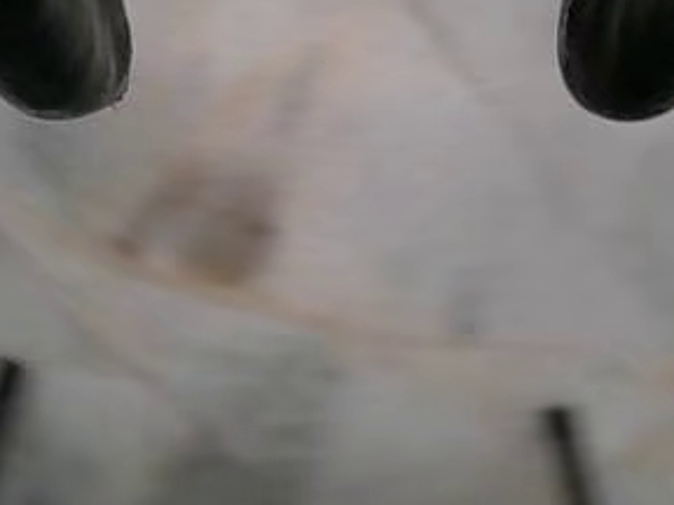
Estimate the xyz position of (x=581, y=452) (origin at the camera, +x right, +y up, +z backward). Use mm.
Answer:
(197, -159, -774)

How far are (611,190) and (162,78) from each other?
33.1cm

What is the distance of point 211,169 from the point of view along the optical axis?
0.641m

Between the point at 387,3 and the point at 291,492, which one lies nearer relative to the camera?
the point at 387,3

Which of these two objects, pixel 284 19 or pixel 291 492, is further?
pixel 291 492

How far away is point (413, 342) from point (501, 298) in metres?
0.075

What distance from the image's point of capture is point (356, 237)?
2.202ft

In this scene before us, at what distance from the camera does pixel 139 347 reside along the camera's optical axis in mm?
694

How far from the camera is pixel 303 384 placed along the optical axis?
72.5cm

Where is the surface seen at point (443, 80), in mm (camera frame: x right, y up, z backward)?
(73, 120, -638)

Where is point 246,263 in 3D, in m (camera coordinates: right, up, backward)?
(-0.064, -0.006, -0.670)

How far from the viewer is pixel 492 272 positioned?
69.4cm

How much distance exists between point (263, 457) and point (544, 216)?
0.290 m

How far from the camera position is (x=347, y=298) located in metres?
0.691

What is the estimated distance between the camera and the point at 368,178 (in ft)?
2.150

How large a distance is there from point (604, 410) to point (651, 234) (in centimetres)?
15.1

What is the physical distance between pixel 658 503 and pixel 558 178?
30.8cm

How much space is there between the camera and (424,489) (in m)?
0.783

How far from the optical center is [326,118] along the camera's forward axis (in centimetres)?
63.7

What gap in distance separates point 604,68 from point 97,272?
1.975 feet
